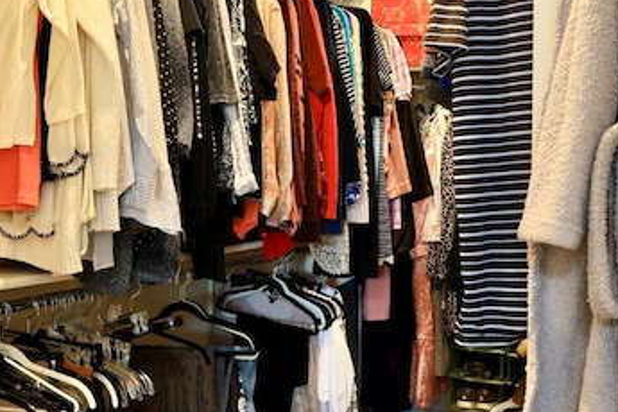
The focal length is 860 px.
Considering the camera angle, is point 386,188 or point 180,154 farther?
point 386,188

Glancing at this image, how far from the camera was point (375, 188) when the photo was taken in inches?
119

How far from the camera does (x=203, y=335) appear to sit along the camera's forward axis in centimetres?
282

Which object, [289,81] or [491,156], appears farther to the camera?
[289,81]

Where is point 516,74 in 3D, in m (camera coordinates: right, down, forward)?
(0.34, -0.22, 1.42)

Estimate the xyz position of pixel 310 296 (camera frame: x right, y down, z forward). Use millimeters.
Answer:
(5, 297, 2830)

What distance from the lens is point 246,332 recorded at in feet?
9.01

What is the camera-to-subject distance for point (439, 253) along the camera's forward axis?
3.64 meters

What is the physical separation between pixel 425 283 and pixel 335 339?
0.97 meters

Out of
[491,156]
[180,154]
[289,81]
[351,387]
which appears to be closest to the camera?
[491,156]

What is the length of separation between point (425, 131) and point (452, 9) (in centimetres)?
222

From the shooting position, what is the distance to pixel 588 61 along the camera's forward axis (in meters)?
1.01

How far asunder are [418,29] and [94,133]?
2.25m

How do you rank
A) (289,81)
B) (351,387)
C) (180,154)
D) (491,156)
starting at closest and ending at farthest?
(491,156) < (180,154) < (289,81) < (351,387)

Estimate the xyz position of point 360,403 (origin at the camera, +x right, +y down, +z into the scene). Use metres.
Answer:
(0.22, 0.86, 3.75)

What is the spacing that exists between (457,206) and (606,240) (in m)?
0.54

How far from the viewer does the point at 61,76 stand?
5.37 ft

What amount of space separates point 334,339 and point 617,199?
1.87 meters

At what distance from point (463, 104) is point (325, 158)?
115 centimetres

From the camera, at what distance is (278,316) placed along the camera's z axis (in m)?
2.78

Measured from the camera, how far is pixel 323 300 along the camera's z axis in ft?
9.29

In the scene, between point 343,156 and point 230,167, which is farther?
point 343,156

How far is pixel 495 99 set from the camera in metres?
1.44
